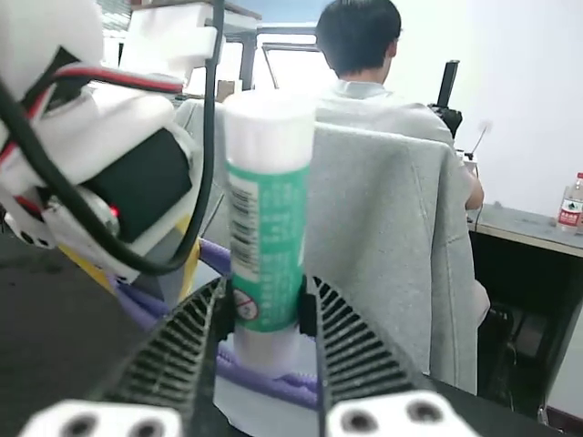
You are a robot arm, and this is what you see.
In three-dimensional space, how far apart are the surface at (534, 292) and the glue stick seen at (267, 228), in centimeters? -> Close to 151.2cm.
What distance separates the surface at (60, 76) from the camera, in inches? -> About 4.0in from the camera.
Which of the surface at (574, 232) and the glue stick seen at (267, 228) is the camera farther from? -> Probably the surface at (574, 232).
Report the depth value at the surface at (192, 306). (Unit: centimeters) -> Approximately 10.9cm.
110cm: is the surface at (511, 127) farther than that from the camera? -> yes
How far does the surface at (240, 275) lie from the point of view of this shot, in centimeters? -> Close to 11.9cm.
